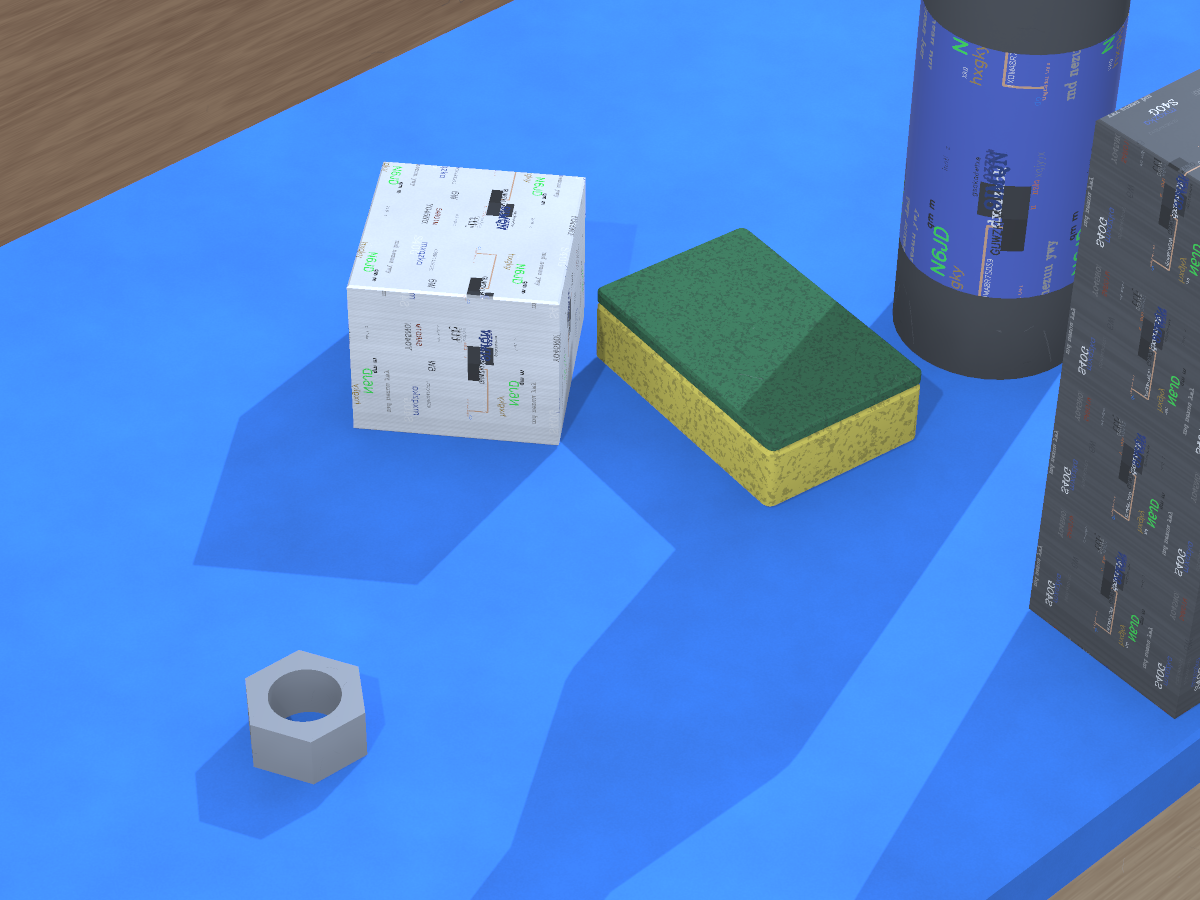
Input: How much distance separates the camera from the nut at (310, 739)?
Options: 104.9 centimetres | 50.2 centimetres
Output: 104.9 centimetres
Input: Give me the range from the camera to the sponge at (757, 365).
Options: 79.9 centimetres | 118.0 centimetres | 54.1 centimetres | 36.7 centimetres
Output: 118.0 centimetres
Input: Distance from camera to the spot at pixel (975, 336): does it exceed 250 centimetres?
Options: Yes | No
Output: No
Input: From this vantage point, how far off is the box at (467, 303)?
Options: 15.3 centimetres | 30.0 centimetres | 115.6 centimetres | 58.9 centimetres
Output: 115.6 centimetres
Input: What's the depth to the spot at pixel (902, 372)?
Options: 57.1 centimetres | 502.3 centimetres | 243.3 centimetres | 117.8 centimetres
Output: 117.8 centimetres
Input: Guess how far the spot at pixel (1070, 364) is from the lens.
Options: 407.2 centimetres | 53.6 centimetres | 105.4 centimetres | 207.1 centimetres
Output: 105.4 centimetres
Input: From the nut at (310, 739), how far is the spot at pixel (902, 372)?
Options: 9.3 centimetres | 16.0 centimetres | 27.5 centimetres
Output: 27.5 centimetres
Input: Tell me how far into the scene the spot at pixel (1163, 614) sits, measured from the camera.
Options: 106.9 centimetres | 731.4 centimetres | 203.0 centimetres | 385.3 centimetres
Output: 106.9 centimetres
